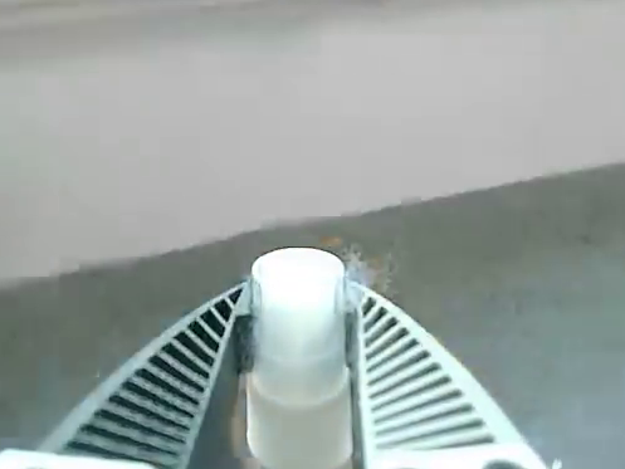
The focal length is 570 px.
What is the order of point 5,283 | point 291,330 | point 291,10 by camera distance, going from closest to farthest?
point 291,330 < point 291,10 < point 5,283

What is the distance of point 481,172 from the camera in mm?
625

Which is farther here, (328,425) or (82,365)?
(82,365)

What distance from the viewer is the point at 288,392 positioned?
0.132 meters

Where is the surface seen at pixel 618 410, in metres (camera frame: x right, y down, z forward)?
(0.231, 0.133, 0.451)

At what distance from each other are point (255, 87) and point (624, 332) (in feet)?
1.239

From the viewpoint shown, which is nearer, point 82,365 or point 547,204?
point 82,365

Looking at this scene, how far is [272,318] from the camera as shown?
128 mm

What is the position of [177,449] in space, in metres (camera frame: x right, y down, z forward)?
(-0.021, 0.033, 0.088)

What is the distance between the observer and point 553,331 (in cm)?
50.5

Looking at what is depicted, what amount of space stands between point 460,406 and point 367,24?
42.1 centimetres

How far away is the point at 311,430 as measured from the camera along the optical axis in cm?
13.6

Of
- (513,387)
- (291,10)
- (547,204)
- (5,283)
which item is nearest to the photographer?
(291,10)

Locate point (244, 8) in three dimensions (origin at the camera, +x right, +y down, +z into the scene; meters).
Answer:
(-0.051, -0.169, 0.417)

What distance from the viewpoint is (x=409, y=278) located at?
541 mm

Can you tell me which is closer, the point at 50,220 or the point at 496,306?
the point at 50,220

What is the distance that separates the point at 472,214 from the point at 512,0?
21.6 centimetres

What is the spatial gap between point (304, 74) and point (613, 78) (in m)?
0.340

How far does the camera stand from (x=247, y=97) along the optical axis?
1.542ft

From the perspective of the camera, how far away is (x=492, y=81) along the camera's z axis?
548 mm

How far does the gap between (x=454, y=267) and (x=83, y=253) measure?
1.148 feet

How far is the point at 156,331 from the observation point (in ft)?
1.597
